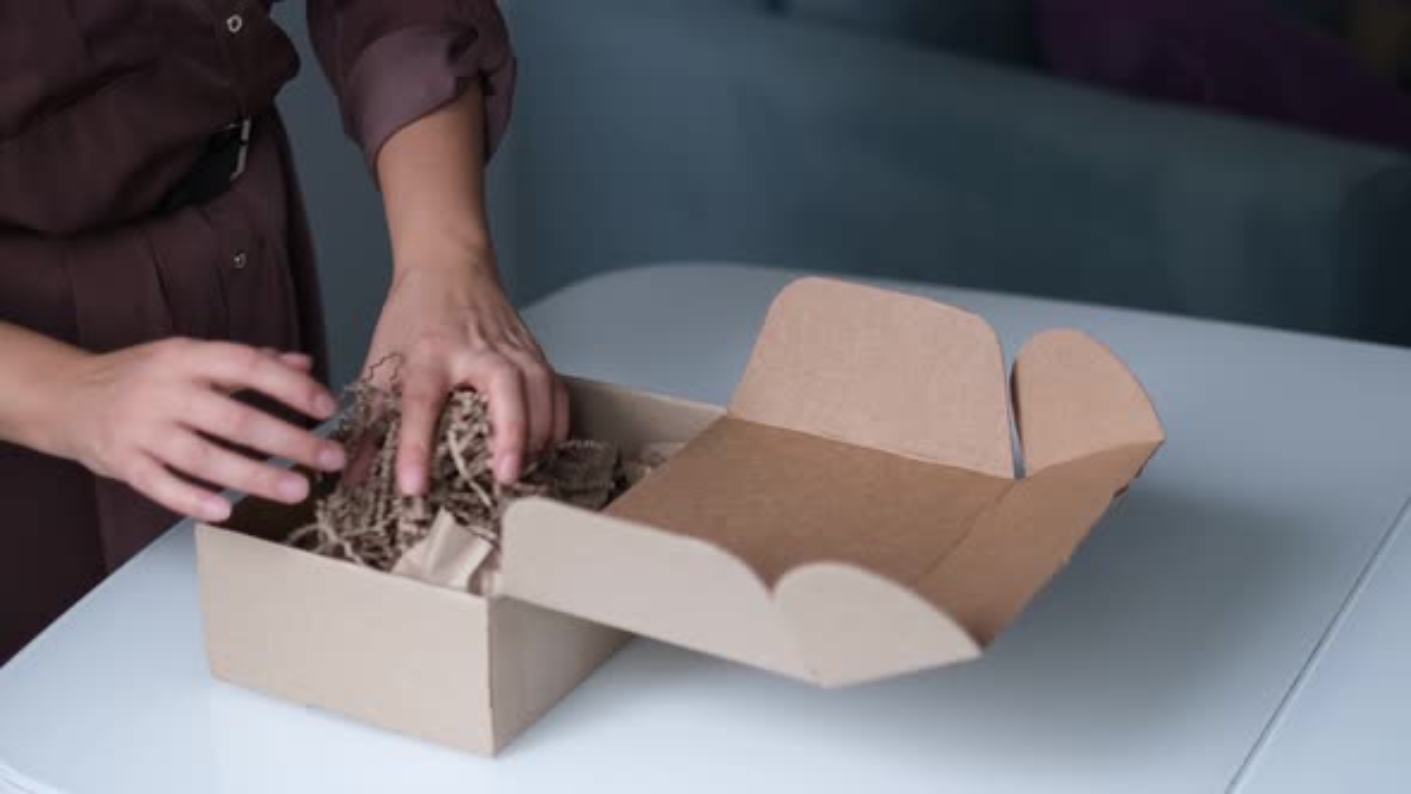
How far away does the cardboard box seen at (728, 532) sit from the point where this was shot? 61.5in.
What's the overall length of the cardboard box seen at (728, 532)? 19.7in.
